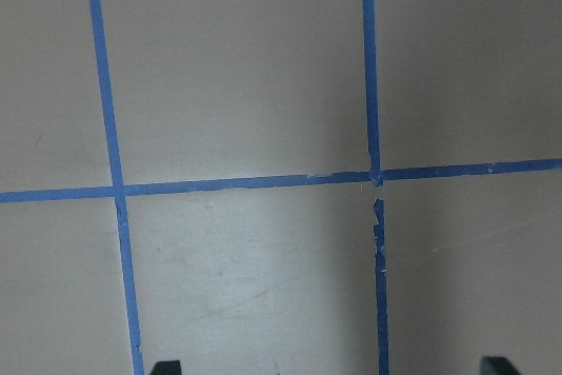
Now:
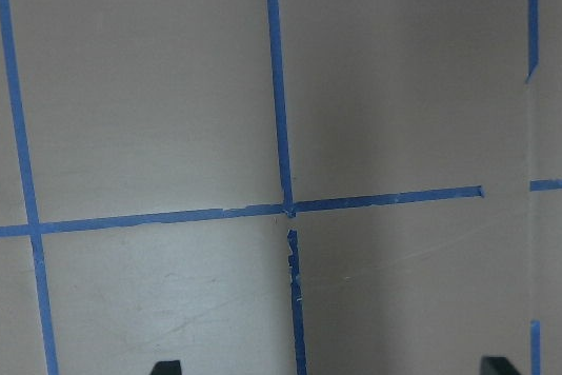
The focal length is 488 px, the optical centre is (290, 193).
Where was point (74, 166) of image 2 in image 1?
[159, 129]
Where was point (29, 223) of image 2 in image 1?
[114, 185]
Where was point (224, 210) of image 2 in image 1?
[309, 176]
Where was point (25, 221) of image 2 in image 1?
[110, 183]
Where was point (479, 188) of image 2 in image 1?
out of view
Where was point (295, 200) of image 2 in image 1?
[383, 168]
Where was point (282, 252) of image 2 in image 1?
[368, 221]
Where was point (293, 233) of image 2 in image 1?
[379, 202]
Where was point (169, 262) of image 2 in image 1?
[252, 229]
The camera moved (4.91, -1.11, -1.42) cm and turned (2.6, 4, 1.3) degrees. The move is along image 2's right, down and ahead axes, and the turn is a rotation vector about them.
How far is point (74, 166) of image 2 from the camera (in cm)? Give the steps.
In image 1: (159, 129)
Lens distortion: small
With the camera's turn undone = (159, 129) rotated by (-2.6, -4, -1.3) degrees = (121, 154)
Disparity in x = 121 - 74 = 47 px
Pixels from centre = 121 - 290 = -169 px
Depth = (focal length * move right - pixels from centre * move ahead) / disparity = (488 * 4.91 - (-169) * (-1.42)) / 47 = (2396.08 - 239.98) / 47 = 2156.1 / 47 = 45.9 cm
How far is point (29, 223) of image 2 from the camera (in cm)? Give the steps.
In image 1: (114, 185)
Lens distortion: small
With the camera's turn undone = (114, 185) rotated by (-2.6, -4, -1.3) degrees = (74, 212)
Disparity in x = 74 - 29 = 45 px
Pixels from centre = 74 - 290 = -216 px
Depth = (focal length * move right - pixels from centre * move ahead) / disparity = (488 * 4.91 - (-216) * (-1.42)) / 45 = (2396.08 - 306.72) / 45 = 2089.36 / 45 = 46.4 cm
